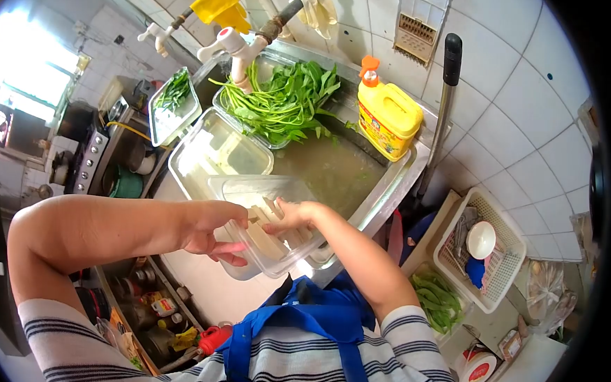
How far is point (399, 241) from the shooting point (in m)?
0.65

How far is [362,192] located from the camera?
66.5 centimetres

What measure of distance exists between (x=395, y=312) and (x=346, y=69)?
0.54m

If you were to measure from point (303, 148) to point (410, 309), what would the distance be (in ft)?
1.96

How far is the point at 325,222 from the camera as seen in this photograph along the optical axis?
0.36 m

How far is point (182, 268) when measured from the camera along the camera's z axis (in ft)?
5.02

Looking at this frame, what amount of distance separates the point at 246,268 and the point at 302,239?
186mm

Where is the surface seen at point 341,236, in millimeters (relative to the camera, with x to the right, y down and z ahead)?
(61, 76, 349)

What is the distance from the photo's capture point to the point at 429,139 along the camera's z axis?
46.8 cm

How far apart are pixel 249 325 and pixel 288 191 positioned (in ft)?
1.21

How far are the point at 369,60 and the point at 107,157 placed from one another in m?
1.63

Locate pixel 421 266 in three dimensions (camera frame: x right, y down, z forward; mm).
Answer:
(432, 268, 665)

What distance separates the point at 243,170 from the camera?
1.986 ft

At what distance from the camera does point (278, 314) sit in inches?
9.59

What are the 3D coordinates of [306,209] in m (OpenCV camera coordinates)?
(0.001, 0.032, 0.376)

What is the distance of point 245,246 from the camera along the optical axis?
25.3 centimetres

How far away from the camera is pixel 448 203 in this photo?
692mm

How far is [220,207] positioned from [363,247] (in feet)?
0.74
